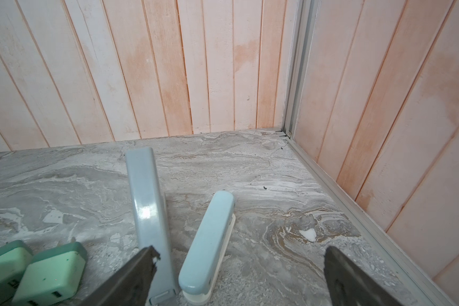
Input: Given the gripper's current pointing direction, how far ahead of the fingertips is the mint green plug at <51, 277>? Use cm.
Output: Roughly 4.0 centimeters.
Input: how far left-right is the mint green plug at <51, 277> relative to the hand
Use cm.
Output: 18.3 centimeters to the left.
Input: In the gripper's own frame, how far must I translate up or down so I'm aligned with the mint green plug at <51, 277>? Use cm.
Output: 8.5 centimeters down.
